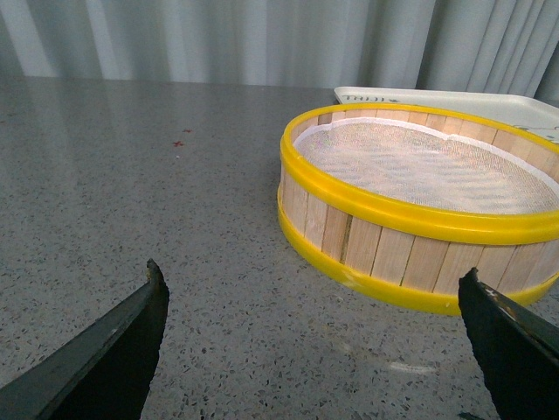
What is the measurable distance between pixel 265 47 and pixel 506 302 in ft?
2.236

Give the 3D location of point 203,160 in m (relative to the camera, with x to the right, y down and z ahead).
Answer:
(-0.082, -0.060, 0.380)

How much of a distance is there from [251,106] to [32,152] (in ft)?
1.051

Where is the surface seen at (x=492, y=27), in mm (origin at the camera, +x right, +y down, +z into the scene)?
(395, -348, 641)

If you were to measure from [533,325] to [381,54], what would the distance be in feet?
2.355

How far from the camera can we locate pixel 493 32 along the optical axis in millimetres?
644

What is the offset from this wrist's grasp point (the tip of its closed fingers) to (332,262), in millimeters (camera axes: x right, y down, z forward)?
(25, 9, 122)

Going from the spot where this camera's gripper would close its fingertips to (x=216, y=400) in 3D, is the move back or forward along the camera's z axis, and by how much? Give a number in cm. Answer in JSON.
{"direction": "forward", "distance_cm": 5.7}

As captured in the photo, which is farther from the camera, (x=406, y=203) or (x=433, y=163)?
(x=433, y=163)

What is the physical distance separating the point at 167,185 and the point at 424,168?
239 mm

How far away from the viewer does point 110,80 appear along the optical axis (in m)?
0.685

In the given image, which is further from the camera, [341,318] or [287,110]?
[287,110]

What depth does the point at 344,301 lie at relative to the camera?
21.3 centimetres

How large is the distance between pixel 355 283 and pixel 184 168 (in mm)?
224

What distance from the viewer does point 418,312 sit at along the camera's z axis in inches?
8.15

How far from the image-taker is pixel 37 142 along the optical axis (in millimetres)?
406

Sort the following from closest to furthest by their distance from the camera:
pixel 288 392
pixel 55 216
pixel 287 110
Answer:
pixel 288 392 < pixel 55 216 < pixel 287 110

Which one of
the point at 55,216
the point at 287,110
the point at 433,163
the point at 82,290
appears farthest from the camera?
the point at 287,110

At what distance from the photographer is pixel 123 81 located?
68.4cm

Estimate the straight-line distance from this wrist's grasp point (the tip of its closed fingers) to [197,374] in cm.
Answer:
10.0

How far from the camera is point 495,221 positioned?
0.174 meters

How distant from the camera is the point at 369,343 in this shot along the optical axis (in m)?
0.188

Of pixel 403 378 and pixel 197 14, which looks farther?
pixel 197 14

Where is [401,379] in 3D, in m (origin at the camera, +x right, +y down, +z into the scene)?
(0.060, 0.081, 0.171)

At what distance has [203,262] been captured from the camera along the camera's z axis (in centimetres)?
23.8

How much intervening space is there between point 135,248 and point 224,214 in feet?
0.243

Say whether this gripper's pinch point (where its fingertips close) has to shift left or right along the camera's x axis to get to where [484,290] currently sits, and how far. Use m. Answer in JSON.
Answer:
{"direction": "right", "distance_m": 0.044}
